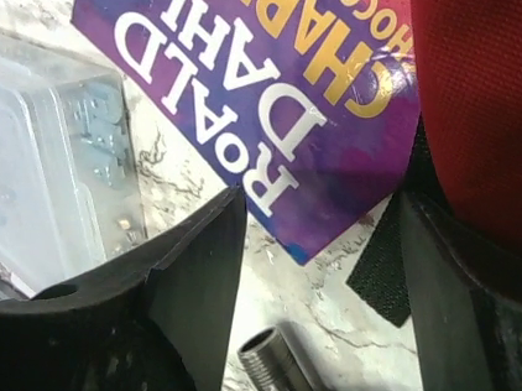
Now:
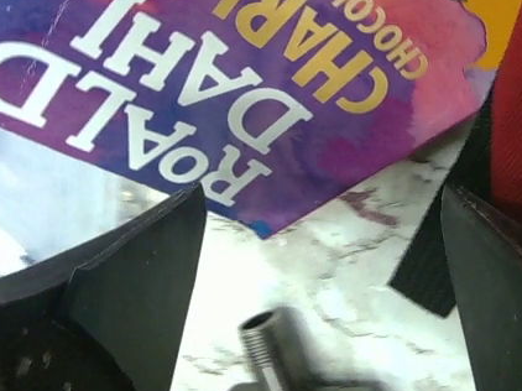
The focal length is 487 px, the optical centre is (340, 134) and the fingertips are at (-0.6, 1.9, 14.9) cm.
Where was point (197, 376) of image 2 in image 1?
out of view
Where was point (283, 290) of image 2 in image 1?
[282, 304]
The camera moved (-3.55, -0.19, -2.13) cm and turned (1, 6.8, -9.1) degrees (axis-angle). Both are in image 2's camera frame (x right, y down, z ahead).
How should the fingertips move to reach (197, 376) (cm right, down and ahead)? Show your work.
Same point in image 1: out of view, so can't triangulate
Estimated depth ~ 28.3 cm
Right of the camera ~ -8.4 cm
Down from the camera ~ 14.2 cm
From the fingertips = (right, down, depth) - fingertips = (-8.4, 14.2, 28.3) - (-0.6, 1.9, 14.9) = (-7.8, 12.3, 13.4) cm
If I closed now, would that point be between the fingertips? no
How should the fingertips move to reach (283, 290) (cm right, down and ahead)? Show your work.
Same point in image 1: (282, 304)
Lens distortion: small
Without the rotation = (282, 304) rotated by (-1, -6.8, 9.1) degrees = (194, 302)
Shift in x = 194 - 283 = -89 px
Pixels from centre = 194 - 340 = -146 px
Depth = (focal length * move right - pixels from centre * move ahead) / shift = (487 * (-3.55) - (-146) * (-2.13)) / (-89) = (-1728.85 - 310.98) / (-89) = -2039.83 / (-89) = 22.9 cm
Right of the camera = (x - centre x) * depth / focal length = (283 - 340) * 22.9 / 487 = -2.7 cm
Down from the camera = (y - centre y) * depth / focal length = (290 - 134) * 22.9 / 487 = 7.3 cm
From the fingertips = (right, down, depth) - fingertips = (-2.7, 7.3, 22.9) - (-0.6, 1.9, 14.9) = (-2.1, 5.4, 8.0) cm
If I closed now, would that point be between the fingertips? no
